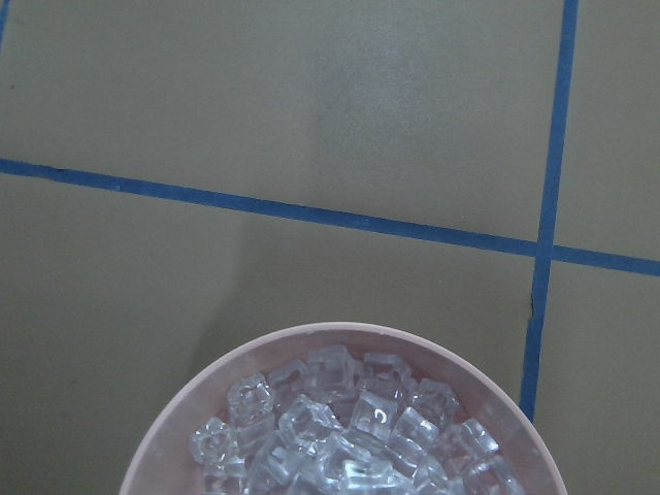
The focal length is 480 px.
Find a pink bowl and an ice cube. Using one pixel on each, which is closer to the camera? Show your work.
Pink bowl: at (163, 469), depth ≈ 23.6 cm
Ice cube: at (251, 396), depth ≈ 26.1 cm
Compare the depths: 23.6 < 26.1
Closer: pink bowl
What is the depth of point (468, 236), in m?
0.317
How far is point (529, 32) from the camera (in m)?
0.335
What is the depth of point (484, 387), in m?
0.216
